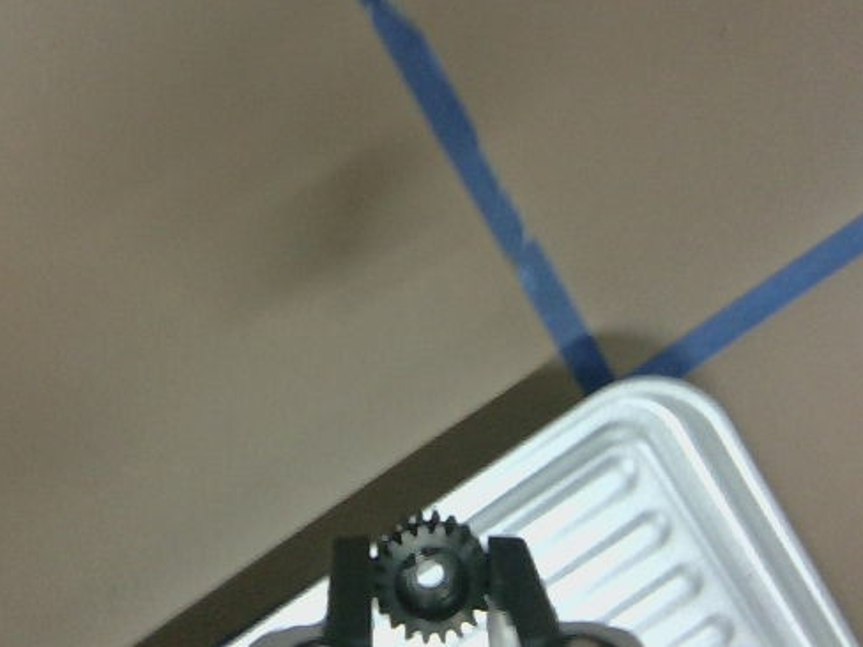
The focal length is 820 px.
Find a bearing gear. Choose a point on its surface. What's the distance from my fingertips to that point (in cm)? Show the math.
Where the fingertips would meet: at (428, 589), depth ≈ 16.0 cm
Bearing gear: at (432, 559), depth ≈ 14.4 cm
Forward = object depth − fingertip depth = 14.4 − 16.0 = -1.6 cm
Right of the fingertips ≈ 0.0 cm
Down from the fingertips ≈ -1.1 cm
Straight-line distance = √(forward² + right² + down²) = √((-1.6)² + 0.0² + (-1.1)²) = 1.9 cm
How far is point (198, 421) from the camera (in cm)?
22.4
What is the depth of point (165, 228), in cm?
21.4
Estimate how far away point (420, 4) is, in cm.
21.2
